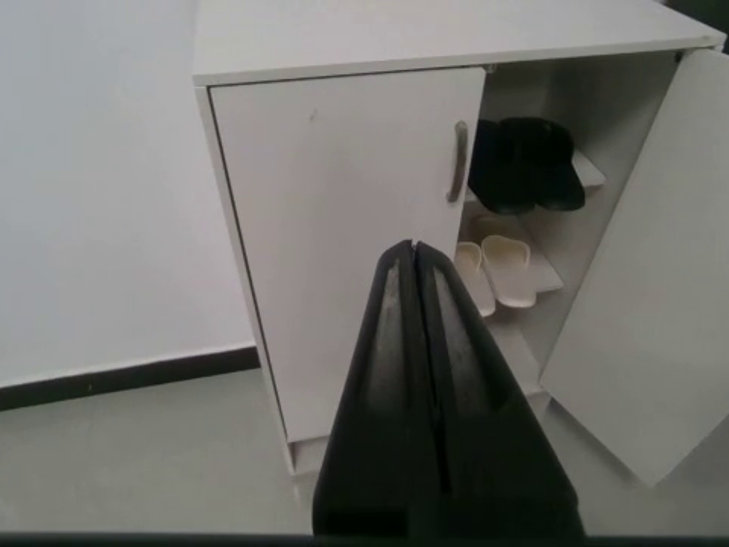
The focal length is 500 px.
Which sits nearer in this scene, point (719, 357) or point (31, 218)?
point (719, 357)

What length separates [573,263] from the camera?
0.852m

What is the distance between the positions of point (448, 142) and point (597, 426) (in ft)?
2.117

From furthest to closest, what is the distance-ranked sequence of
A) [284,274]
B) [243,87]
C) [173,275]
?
[173,275] → [284,274] → [243,87]

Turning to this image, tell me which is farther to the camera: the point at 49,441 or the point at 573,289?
the point at 49,441

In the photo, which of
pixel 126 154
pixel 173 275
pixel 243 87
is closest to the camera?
pixel 243 87

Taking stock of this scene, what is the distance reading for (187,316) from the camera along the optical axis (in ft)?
3.457

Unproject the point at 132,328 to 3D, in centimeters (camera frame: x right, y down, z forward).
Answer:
(-48.3, 11.6, 104.7)

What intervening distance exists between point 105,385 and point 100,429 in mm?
96

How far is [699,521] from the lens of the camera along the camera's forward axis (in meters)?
1.000

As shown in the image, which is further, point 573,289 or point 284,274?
point 573,289

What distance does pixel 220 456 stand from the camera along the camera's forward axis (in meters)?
1.053

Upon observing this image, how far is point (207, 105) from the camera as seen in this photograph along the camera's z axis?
0.447 m

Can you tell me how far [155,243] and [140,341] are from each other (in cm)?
27.7

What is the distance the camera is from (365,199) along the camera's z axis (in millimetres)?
564

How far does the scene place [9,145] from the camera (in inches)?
29.42

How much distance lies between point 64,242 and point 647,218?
92.8cm

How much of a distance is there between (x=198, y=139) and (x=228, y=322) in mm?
435

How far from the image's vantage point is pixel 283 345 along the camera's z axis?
0.705m

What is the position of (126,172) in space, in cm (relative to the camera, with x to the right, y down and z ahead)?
(-38.2, -16.2, 81.1)

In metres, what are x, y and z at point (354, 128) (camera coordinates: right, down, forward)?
(-0.010, -0.144, 0.501)

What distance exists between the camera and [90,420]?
109.8 cm

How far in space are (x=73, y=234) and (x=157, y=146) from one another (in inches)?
9.16
